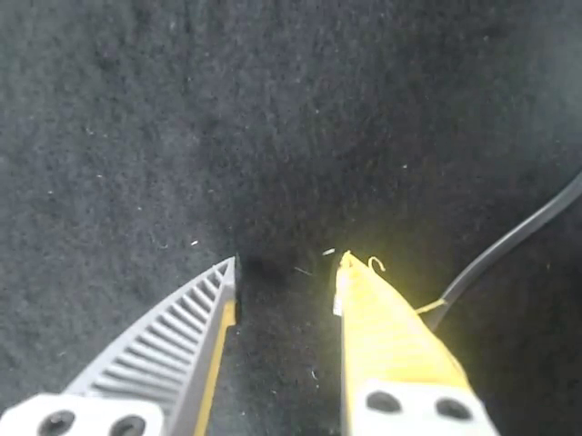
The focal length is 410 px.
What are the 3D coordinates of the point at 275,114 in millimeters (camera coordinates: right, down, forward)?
(-1, -28, 119)

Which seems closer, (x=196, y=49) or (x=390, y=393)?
(x=390, y=393)

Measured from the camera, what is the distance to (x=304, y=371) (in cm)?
13.3

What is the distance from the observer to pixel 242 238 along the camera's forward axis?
0.126 metres

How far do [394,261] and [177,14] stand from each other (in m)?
0.095

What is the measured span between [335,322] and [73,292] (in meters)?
0.082

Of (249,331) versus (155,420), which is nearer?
(155,420)

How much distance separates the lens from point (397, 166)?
12.2cm

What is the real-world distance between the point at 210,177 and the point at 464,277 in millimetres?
83

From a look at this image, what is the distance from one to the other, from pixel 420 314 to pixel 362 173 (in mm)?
48

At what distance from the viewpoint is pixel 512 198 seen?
0.403 ft

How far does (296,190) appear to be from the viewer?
12.3cm

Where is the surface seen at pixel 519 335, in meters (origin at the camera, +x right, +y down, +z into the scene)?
(0.075, 0.039, 0.130)

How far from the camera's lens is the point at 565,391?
0.133 m

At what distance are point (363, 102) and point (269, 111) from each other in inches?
1.06

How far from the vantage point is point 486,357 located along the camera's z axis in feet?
0.433

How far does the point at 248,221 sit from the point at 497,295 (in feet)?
0.263

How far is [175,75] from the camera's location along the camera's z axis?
0.118 metres

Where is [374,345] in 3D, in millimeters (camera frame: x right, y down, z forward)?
(20, 29, 89)

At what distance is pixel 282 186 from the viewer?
0.123 m

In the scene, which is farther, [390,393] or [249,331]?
[249,331]
